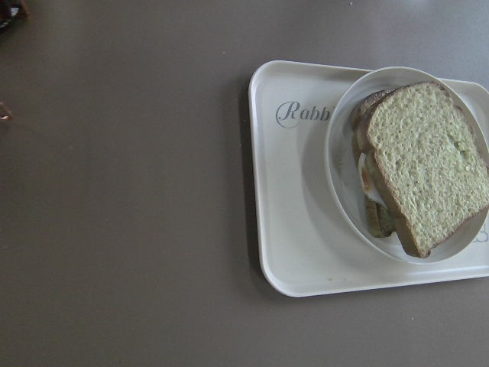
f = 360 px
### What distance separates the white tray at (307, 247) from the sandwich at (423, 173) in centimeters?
12.4

